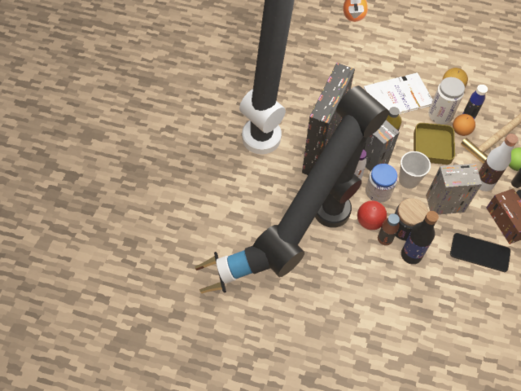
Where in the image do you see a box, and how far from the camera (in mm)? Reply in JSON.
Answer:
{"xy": [326, 115], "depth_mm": 1660}

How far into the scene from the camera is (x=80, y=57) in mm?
2107

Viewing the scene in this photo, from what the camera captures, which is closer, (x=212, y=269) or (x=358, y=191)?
(x=212, y=269)

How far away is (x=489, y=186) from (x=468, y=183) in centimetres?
19.1

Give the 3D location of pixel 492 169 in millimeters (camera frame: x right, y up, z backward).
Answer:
(647, 74, -1784)

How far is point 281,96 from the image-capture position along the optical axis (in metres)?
2.041

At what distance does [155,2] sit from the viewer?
2.232 meters

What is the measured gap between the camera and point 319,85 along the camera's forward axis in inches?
81.27

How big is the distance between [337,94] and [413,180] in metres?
0.348

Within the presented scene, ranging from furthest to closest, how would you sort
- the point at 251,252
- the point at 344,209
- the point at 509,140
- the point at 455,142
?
the point at 455,142 → the point at 344,209 → the point at 509,140 → the point at 251,252

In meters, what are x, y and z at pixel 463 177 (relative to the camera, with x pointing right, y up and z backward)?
(0.543, 0.049, -1.715)

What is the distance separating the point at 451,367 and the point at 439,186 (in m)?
0.479

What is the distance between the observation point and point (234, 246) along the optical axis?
70.20 inches

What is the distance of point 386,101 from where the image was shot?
2.023 metres

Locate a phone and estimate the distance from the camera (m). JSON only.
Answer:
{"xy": [480, 252], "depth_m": 1.776}

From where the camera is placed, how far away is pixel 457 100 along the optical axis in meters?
1.890

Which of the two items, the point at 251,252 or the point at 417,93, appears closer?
the point at 251,252

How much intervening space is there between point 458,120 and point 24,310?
53.28 inches

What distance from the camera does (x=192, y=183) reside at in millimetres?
1879
